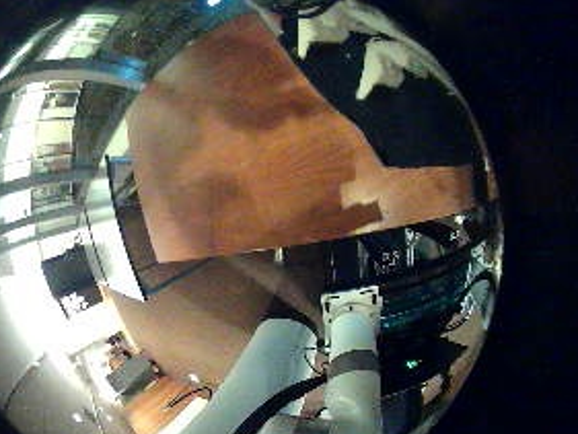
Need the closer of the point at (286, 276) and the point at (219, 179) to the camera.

The point at (219, 179) is in front.

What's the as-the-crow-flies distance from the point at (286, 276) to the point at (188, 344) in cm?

Just about 205.9 cm.

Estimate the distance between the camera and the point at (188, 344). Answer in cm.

Somewhere near 146.2 cm.

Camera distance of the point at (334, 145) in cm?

About 24.9 cm.

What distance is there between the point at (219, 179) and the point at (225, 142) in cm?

~7.6 cm

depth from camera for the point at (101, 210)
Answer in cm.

I'd say 42.7 cm.

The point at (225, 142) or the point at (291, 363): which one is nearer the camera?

The point at (225, 142), it seems.

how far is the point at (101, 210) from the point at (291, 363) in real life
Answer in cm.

Somewhere around 141.0 cm.

